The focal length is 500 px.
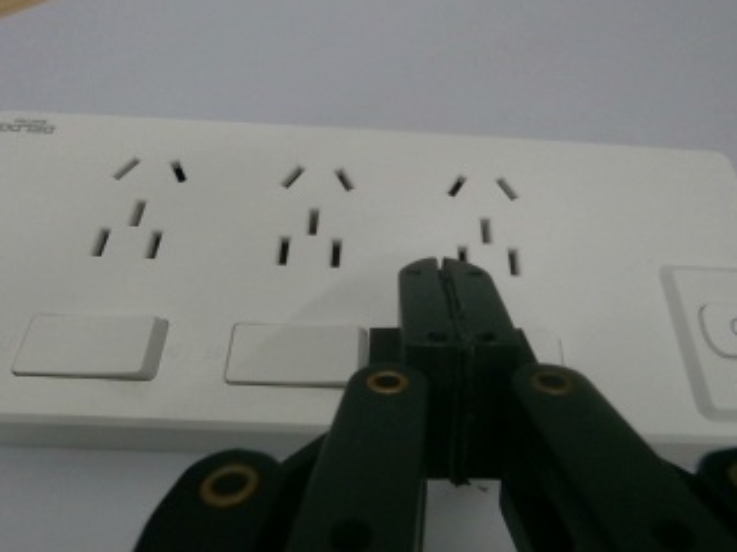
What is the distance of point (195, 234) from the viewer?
0.124 m

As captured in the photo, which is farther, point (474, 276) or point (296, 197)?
point (296, 197)

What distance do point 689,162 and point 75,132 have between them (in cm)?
17.5

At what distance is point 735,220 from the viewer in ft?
0.434

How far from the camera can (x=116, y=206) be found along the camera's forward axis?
0.128m

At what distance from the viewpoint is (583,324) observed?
115 mm

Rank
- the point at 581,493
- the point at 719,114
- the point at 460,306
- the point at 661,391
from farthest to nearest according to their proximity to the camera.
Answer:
1. the point at 719,114
2. the point at 661,391
3. the point at 460,306
4. the point at 581,493

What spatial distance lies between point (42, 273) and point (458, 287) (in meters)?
0.095

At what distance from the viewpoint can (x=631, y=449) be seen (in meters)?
0.058

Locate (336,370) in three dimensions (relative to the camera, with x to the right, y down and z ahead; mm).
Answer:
(-7, 20, 107)

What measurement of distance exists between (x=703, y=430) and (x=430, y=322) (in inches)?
2.72

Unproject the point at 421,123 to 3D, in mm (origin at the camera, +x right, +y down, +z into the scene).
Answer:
(19, -55, 181)

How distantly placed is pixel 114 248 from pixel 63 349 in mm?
26

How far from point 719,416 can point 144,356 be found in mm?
123

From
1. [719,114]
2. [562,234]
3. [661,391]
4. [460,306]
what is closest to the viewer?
[460,306]

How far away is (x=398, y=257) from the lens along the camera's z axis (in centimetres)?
12.3

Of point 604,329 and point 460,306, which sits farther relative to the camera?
point 604,329

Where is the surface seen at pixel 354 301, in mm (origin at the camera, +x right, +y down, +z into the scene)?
(-3, 6, 116)

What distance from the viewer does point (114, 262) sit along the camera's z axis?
12.0 cm

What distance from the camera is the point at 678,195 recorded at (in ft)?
0.446

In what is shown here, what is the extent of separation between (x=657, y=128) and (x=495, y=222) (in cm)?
10.3

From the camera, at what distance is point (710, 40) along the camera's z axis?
0.211 meters

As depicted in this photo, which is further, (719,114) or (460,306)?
(719,114)
